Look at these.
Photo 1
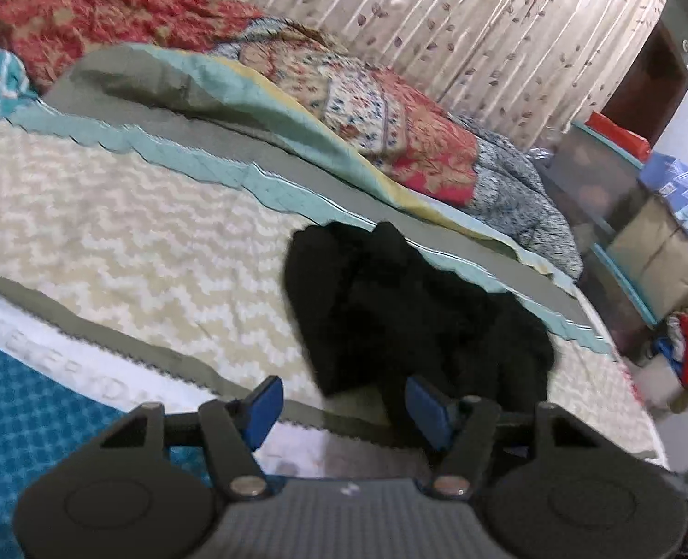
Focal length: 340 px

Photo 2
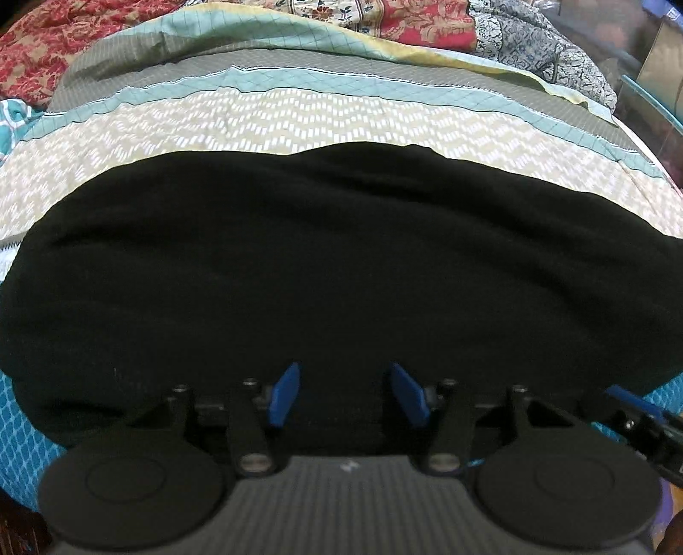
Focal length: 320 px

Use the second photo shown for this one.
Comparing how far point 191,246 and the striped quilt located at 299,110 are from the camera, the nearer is point 191,246.
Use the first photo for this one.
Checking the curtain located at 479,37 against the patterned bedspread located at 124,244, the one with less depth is the patterned bedspread.
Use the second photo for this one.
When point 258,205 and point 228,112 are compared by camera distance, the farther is point 228,112.
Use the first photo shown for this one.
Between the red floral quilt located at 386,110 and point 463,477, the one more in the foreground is point 463,477.
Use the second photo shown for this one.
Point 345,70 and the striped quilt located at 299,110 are 17 centimeters apart.
